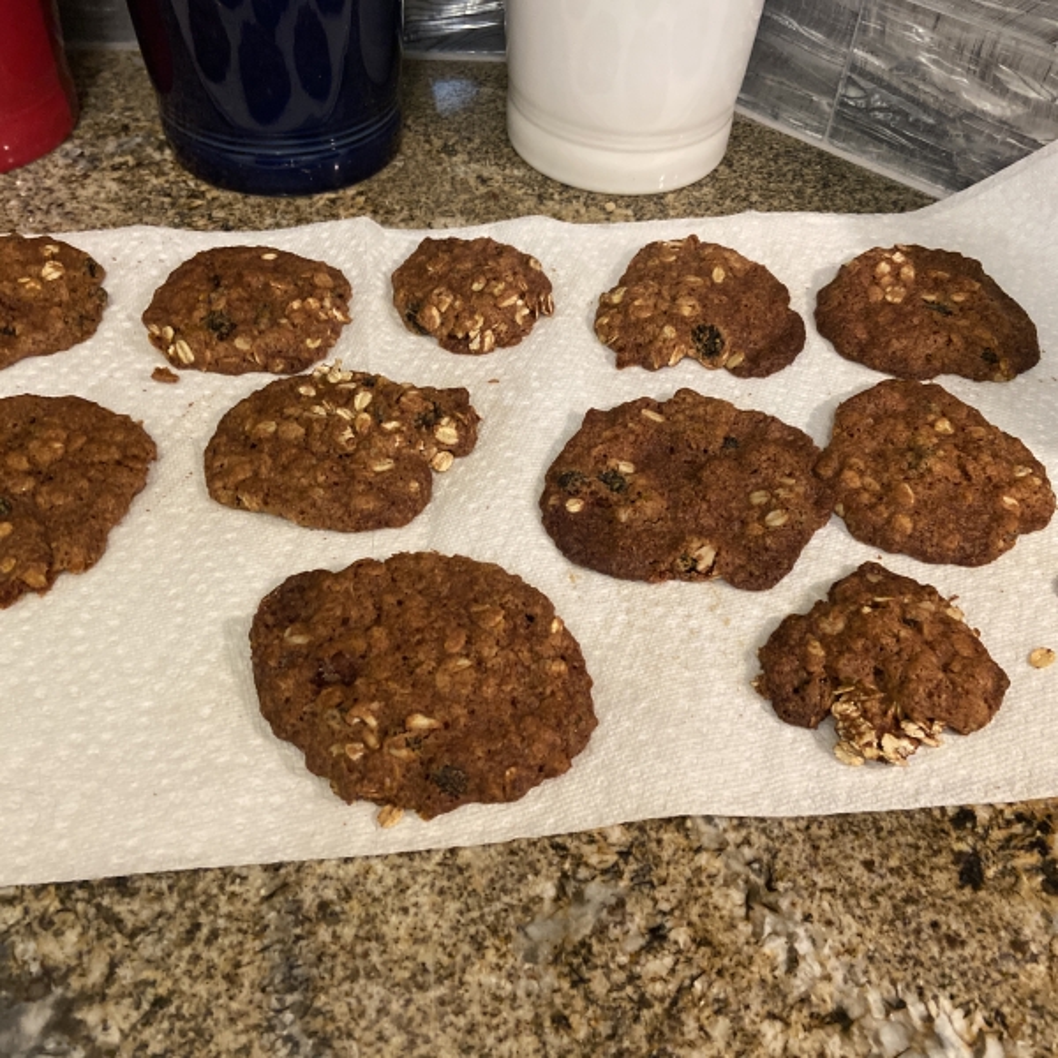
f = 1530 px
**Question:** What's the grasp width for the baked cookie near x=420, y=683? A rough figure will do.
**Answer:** about 95 mm

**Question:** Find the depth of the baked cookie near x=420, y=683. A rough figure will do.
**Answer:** about 414 mm

